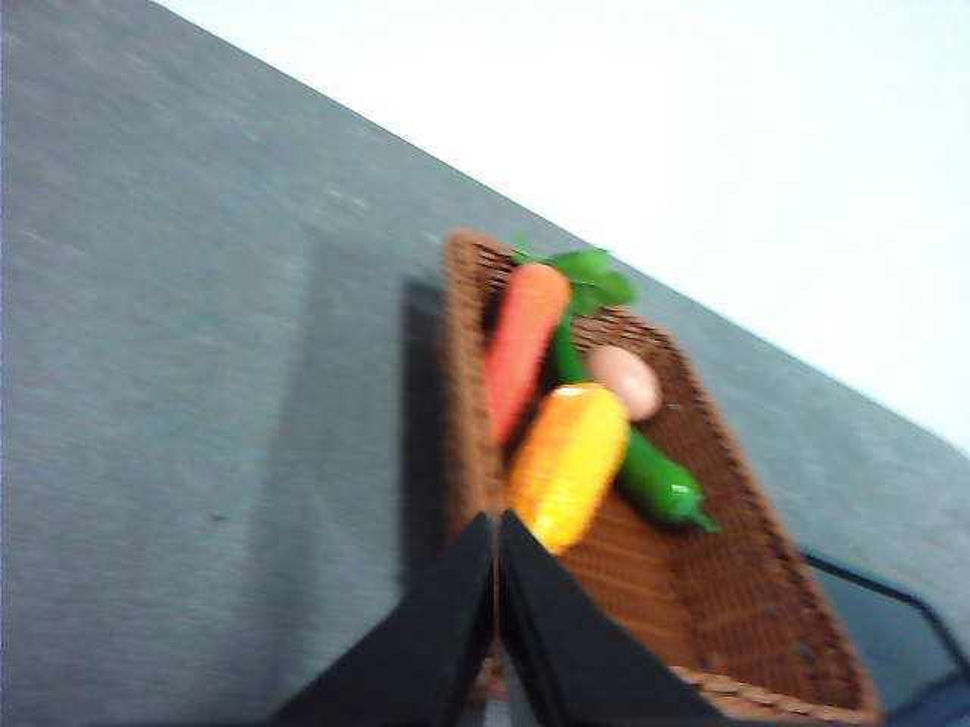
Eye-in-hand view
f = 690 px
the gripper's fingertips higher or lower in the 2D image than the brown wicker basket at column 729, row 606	higher
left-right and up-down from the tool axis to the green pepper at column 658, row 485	right by 88 millimeters / down by 125 millimeters
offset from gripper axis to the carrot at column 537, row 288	right by 23 millimeters / down by 30 millimeters
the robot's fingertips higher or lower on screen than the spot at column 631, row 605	higher
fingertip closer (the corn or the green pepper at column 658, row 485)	the corn
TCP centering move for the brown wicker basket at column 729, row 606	right by 115 millimeters / down by 163 millimeters
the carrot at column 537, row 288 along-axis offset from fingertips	294 millimeters
